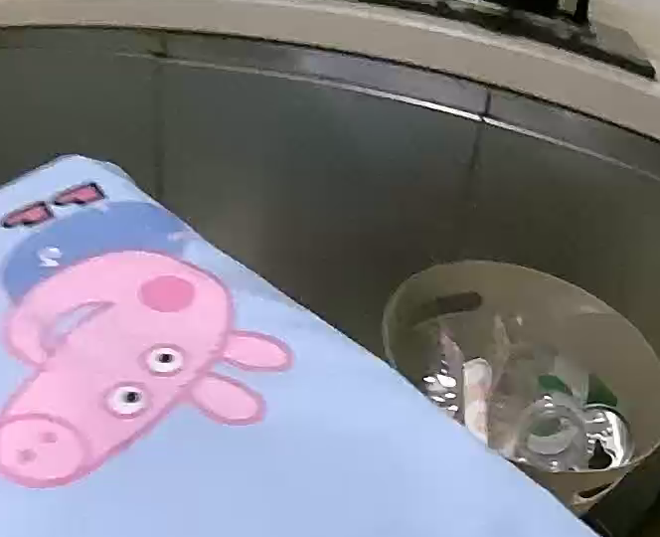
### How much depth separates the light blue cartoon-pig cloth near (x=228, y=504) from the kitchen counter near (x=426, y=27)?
Roughly 300 millimeters.

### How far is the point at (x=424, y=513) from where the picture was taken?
Depth: 258 millimeters.

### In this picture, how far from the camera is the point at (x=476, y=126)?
585 millimeters from the camera.

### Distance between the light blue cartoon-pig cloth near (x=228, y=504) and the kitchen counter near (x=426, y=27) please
470 millimeters

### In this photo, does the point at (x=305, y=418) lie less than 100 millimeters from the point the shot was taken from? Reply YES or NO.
NO

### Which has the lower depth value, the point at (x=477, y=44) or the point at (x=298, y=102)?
I'd say the point at (x=477, y=44).

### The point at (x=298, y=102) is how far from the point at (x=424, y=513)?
488 millimeters or so.

